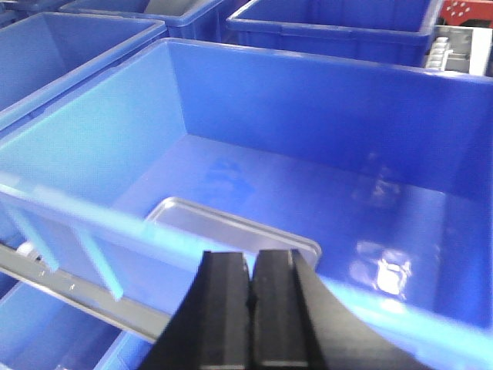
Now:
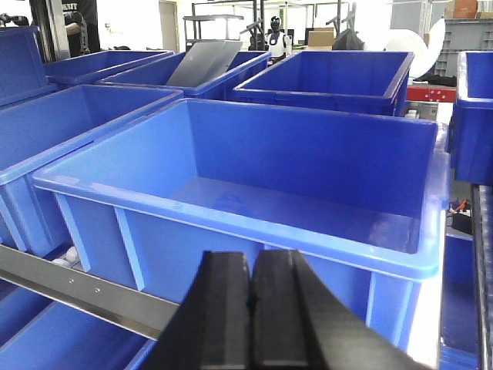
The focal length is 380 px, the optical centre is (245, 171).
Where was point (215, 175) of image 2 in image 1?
[207, 133]
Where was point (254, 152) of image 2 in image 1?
[254, 109]
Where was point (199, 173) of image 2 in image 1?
[189, 132]
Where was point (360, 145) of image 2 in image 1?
[391, 106]
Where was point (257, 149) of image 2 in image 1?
[258, 105]
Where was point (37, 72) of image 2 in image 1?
out of view
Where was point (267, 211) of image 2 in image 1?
[271, 184]
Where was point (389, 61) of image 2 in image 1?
out of view
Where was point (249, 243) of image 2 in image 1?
hidden
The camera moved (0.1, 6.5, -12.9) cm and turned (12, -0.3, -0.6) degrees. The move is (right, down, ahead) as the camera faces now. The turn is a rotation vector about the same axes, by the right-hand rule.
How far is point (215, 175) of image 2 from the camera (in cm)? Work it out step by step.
In image 1: (207, 133)
Lens distortion: small
Corrected for the turn = (207, 133) rotated by (-12, 0.3, 0.6) degrees = (209, 212)
Parallax in y = 212 - 175 = 37 px
Pixels from centre = 212 - 171 = 41 px
Depth = (focal length · move down - pixels from centre · move ahead) / parallax = (380 · 6.5 - 41 · (-12.9)) / 37 = (2470 - (-528.9)) / 37 = 2998.9 / 37 = 81.1 cm
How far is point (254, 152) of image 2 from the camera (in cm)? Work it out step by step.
In image 1: (254, 109)
Lens distortion: small
Corrected for the turn = (254, 109) rotated by (-12, 0.3, 0.6) degrees = (256, 189)
Parallax in y = 189 - 152 = 37 px
Pixels from centre = 189 - 171 = 18 px
Depth = (focal length · move down - pixels from centre · move ahead) / parallax = (380 · 6.5 - 18 · (-12.9)) / 37 = (2470 - (-232.2)) / 37 = 2702.2 / 37 = 73.0 cm
